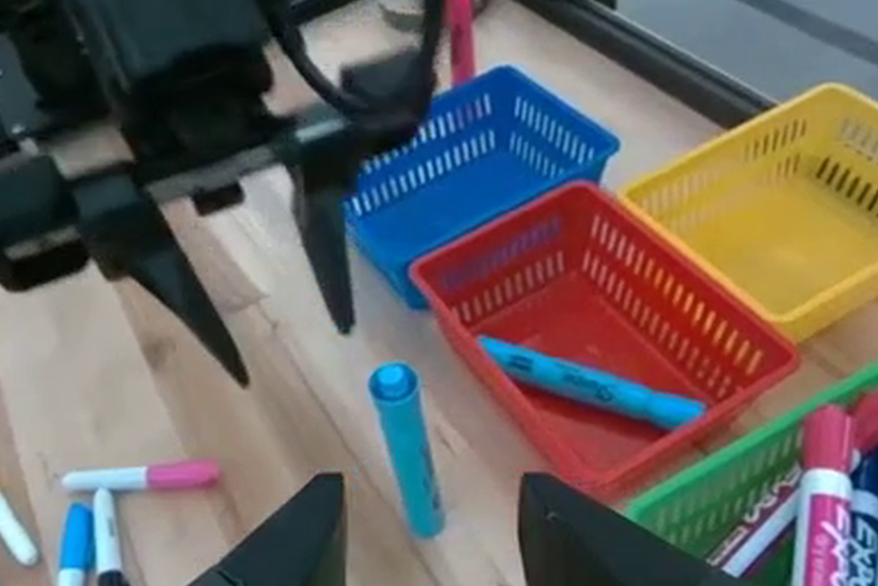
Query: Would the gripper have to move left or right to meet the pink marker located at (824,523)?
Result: right
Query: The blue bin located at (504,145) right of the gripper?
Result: yes
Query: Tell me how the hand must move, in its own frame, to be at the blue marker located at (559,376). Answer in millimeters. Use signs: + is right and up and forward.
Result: [88, -79, 252]
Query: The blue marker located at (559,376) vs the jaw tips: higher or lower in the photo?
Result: higher
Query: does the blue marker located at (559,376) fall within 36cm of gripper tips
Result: yes
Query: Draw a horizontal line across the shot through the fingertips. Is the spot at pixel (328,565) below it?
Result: yes
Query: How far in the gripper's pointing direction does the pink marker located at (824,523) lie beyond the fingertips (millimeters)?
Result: 136
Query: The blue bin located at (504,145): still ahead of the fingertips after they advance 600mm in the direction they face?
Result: no
